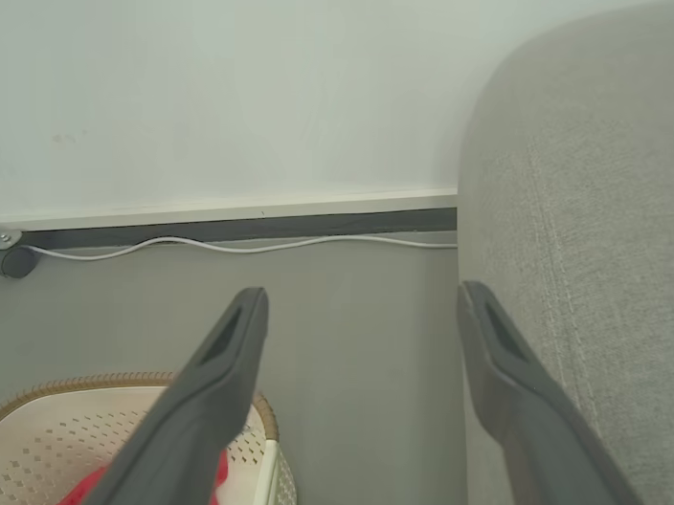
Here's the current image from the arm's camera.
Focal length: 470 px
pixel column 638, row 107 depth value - 22.5cm
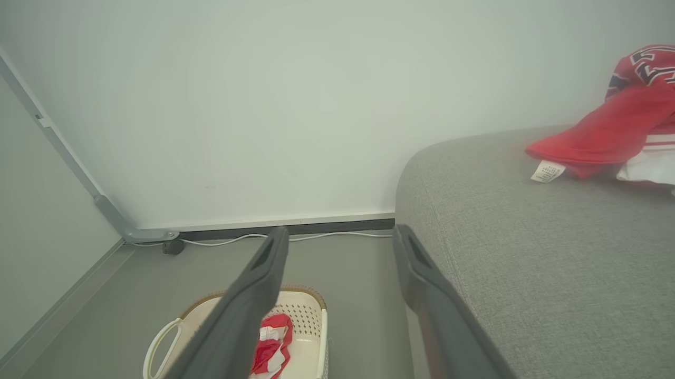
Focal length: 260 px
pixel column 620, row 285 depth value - 18.7cm
